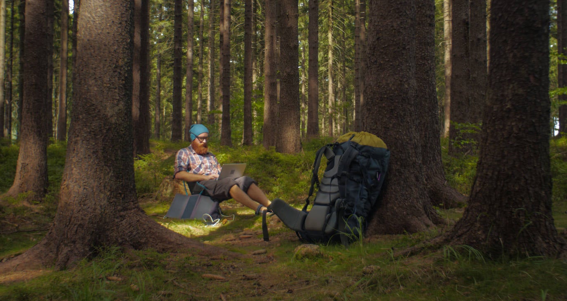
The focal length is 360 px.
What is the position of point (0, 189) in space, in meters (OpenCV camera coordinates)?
(-7.56, 1.03, 9.70)

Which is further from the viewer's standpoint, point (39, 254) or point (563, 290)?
point (39, 254)

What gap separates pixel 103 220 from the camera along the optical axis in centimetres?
372

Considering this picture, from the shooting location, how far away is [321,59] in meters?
33.5

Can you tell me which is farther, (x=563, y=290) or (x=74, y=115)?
(x=74, y=115)

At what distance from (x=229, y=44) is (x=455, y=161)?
12.2m

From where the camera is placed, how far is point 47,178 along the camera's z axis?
27.4ft

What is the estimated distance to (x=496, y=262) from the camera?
8.97ft

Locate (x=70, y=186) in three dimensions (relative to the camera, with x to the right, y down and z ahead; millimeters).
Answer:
(-2162, 366, 3680)

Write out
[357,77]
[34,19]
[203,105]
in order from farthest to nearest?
1. [203,105]
2. [357,77]
3. [34,19]

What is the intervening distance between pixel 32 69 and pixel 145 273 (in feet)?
22.9

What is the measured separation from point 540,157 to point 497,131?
35 cm

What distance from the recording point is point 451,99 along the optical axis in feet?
34.9

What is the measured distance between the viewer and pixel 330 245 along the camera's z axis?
457 cm

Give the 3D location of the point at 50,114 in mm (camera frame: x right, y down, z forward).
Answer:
(-12588, -1932, 19641)

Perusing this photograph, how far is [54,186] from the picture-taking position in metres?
8.67

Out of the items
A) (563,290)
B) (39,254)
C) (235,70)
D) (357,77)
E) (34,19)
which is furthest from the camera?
(235,70)

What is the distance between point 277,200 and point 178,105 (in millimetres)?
13491

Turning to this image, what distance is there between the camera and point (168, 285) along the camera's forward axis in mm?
3172

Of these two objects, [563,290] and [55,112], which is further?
[55,112]

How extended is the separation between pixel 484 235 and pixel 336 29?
1073 inches

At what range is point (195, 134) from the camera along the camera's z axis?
7207mm

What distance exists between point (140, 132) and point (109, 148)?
32.4 ft
